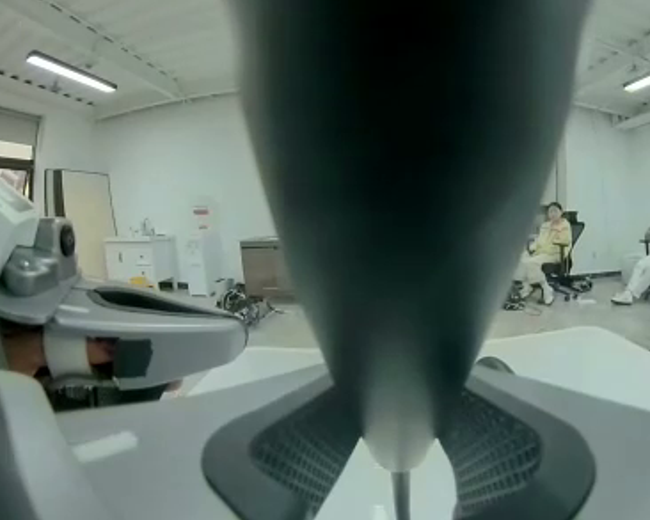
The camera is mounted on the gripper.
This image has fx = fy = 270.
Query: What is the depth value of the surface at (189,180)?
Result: The surface at (189,180) has a depth from the camera of 366 centimeters.
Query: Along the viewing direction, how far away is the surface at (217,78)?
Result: Looking through the camera, the surface at (217,78) is about 318 centimeters away.
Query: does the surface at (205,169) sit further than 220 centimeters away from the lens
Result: yes
